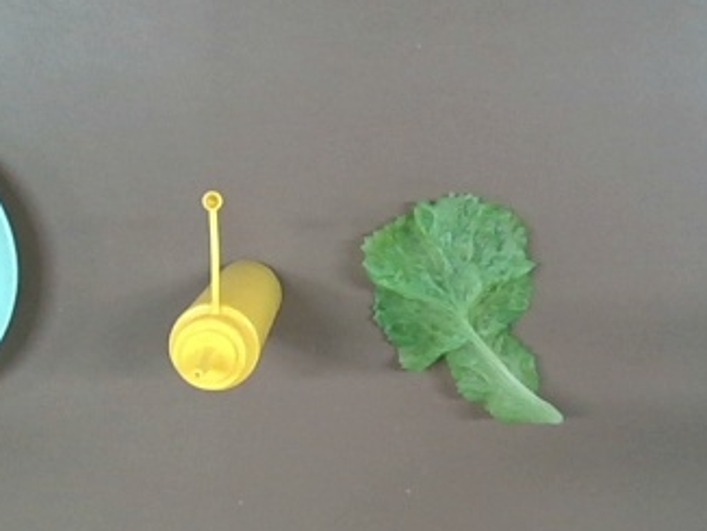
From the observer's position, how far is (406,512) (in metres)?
0.603

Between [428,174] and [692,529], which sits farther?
[692,529]

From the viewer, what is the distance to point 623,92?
550 mm

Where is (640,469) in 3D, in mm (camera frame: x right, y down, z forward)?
(205, 146, 593)

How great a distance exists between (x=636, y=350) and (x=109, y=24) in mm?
417

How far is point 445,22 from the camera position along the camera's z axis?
54.5 cm

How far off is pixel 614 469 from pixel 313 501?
21.7 cm

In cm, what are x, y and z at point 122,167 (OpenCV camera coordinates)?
(-15.5, -6.5, 56.6)

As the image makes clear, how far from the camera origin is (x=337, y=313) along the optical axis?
58.0cm

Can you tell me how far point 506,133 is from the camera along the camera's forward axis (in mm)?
556

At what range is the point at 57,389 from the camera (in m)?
0.593

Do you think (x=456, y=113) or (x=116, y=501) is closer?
(x=456, y=113)

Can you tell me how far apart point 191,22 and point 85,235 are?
160mm

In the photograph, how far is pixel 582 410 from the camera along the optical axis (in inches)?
23.10

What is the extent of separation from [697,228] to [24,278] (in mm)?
461

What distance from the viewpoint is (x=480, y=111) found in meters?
0.555

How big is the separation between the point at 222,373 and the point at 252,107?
8.02 inches

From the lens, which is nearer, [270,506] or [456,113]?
[456,113]

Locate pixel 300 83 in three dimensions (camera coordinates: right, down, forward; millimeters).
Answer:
(-35, -120, 554)

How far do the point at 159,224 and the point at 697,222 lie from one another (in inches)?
14.35

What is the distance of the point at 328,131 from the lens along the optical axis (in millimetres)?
559
